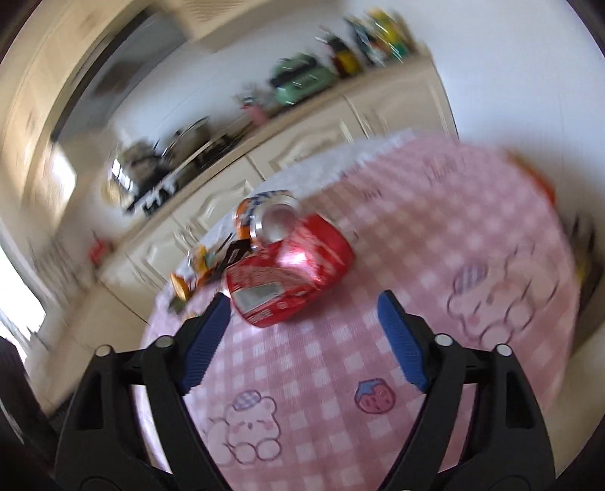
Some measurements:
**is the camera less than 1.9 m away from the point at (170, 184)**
Yes

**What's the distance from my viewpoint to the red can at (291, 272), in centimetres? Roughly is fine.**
~16 cm

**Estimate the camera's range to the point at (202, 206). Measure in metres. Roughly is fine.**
~0.86 m

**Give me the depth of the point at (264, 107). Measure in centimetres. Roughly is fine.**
~113 cm

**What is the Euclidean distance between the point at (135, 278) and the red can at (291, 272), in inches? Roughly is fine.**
~50 in

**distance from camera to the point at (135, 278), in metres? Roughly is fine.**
~1.01 m

